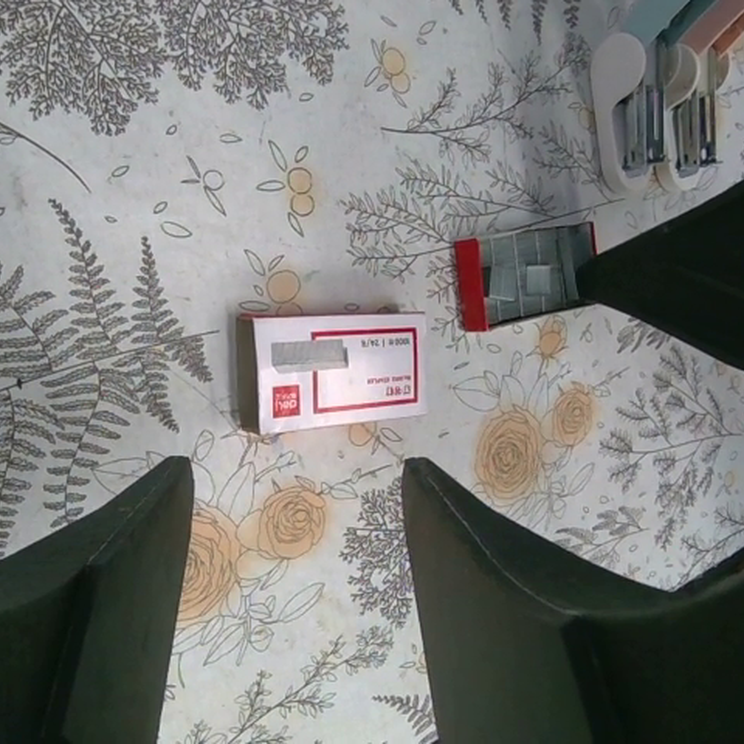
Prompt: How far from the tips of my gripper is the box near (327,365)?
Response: I estimate 75 mm.

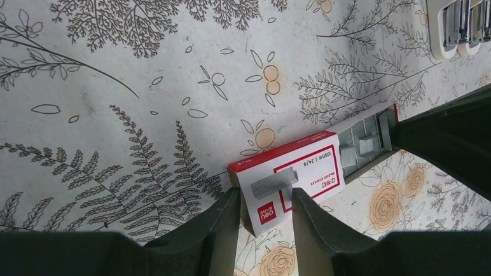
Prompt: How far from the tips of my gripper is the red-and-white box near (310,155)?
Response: I estimate 31 mm.

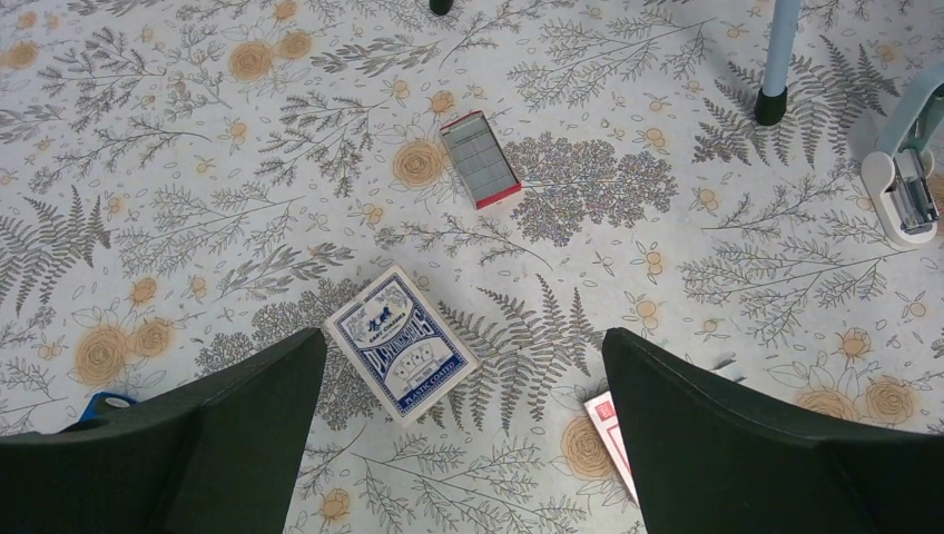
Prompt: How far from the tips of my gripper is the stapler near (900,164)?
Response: I estimate 339 mm.

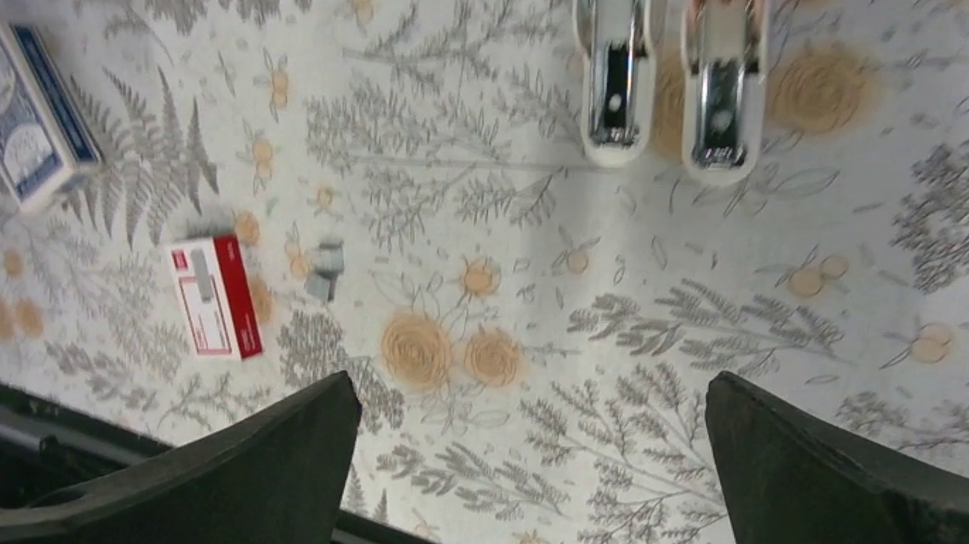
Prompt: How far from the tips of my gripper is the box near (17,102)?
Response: I estimate 371 mm.

